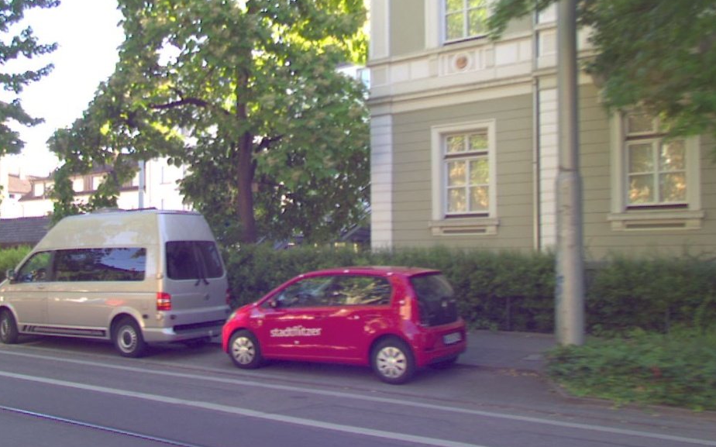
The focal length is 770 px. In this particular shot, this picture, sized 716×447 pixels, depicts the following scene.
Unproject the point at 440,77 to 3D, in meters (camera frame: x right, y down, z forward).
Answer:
(1.68, -3.02, 17.11)

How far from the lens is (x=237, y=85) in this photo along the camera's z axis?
64.2 ft

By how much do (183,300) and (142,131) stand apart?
10.2 metres

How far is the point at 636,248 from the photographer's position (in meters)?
15.0

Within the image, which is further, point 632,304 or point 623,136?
point 623,136

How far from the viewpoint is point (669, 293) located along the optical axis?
522 inches

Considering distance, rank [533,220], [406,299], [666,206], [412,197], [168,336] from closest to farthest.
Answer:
[406,299]
[168,336]
[666,206]
[533,220]
[412,197]

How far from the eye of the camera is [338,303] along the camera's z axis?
10.5 m

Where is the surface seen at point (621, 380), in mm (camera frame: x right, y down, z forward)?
(2803, 1671, 9023)

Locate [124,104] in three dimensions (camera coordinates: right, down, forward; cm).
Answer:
(-544, -271, 1747)

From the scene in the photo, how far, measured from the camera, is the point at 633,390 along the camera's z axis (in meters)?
8.89

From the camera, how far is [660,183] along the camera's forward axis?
1501cm

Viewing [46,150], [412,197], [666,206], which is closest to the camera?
[666,206]

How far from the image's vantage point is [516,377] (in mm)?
10479

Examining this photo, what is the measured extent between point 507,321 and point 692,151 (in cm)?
421

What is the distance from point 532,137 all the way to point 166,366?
873 cm

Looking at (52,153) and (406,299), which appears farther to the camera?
(52,153)

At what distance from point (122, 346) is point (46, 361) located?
138 cm

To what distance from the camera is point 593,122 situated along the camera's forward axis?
15.4 metres

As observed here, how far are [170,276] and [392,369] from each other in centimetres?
413

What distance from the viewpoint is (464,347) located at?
10.7 m

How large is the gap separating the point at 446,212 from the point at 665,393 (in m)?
8.73

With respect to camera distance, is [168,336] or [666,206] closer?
[168,336]
